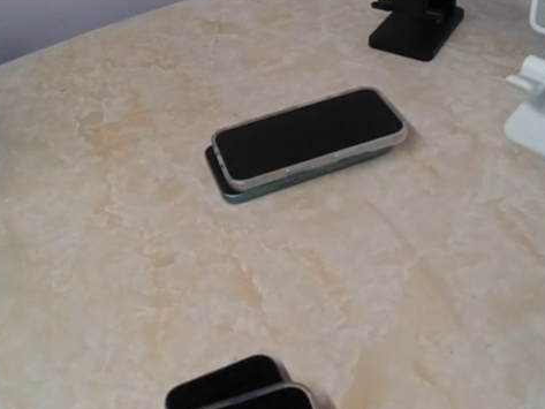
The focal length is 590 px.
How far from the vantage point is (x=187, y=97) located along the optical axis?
0.560 meters

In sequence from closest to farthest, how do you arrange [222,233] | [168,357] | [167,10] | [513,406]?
[513,406] < [168,357] < [222,233] < [167,10]

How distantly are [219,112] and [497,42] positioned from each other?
302 millimetres

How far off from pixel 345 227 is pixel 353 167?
0.211ft

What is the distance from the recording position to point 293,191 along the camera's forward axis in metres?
0.457

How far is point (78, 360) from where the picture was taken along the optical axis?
367mm

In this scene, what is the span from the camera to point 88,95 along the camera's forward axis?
0.584 m

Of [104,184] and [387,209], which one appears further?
[104,184]

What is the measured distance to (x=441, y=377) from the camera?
13.22 inches

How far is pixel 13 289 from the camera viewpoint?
1.354 feet

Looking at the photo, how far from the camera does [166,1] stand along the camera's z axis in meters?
0.752

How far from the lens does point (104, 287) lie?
16.03 inches

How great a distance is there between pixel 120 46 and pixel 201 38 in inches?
3.68

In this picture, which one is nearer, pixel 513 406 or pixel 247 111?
pixel 513 406

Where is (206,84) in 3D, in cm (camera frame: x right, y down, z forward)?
(-6.5, -11.8, 57.3)

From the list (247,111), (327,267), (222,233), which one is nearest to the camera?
(327,267)

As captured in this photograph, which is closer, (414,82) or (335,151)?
(335,151)

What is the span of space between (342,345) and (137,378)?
130 mm

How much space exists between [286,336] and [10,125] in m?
0.374

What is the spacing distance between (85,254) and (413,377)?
253 millimetres

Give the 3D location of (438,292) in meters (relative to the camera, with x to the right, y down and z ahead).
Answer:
(0.110, 0.058, 0.379)

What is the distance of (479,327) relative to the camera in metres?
0.357

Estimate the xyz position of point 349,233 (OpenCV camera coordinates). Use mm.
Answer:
(56, 21, 422)
